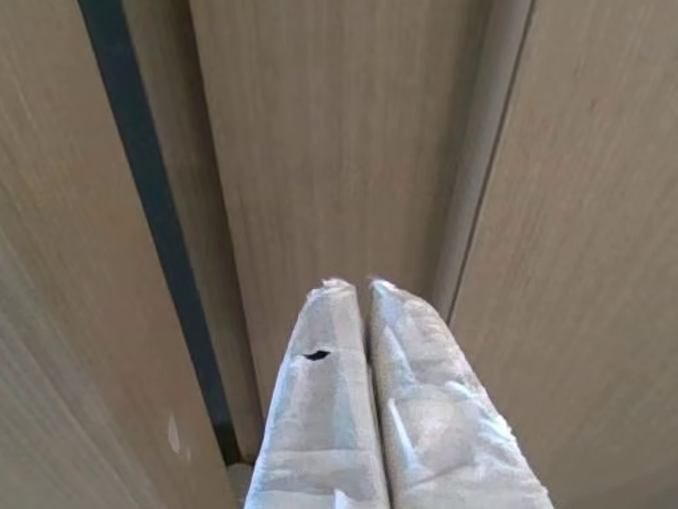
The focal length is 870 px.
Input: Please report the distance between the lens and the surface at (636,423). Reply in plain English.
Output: Estimated at 33.8cm.
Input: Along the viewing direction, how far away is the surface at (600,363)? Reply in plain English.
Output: 28.1cm.
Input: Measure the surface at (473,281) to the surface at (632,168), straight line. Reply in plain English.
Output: Somewhere around 5.1cm.
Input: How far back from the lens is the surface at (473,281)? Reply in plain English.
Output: 22.5cm, roughly.
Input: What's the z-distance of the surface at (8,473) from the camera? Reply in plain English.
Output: That's 21.0cm.
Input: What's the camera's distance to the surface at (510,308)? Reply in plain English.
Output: It's about 24.1cm away.
